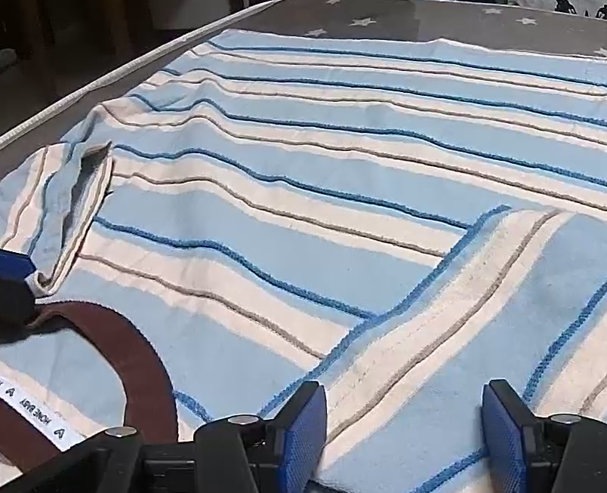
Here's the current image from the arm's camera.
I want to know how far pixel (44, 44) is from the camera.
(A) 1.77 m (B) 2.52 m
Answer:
(B)
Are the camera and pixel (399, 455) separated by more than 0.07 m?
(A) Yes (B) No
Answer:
(A)
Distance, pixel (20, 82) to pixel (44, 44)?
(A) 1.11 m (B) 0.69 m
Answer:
(A)
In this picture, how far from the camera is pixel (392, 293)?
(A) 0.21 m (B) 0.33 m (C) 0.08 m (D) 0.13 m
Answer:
(A)
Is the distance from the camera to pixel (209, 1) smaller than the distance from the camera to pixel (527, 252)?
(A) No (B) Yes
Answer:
(A)
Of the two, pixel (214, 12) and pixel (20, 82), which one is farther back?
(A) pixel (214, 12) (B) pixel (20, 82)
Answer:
(B)
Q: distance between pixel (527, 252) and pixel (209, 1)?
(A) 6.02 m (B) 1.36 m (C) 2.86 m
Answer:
(C)
